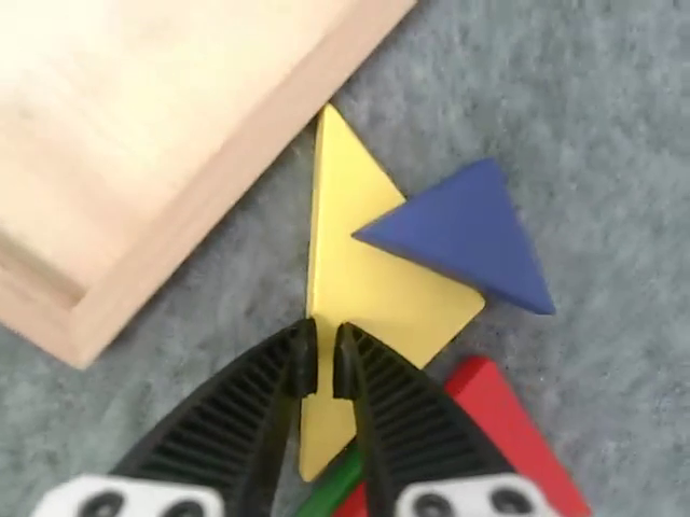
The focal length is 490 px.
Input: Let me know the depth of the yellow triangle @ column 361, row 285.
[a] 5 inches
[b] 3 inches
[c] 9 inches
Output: a
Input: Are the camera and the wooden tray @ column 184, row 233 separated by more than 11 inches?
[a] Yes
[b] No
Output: b
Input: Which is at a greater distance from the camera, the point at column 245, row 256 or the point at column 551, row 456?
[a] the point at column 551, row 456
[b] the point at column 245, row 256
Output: a
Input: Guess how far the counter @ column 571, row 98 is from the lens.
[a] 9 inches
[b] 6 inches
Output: b
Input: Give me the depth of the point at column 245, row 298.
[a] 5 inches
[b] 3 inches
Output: a
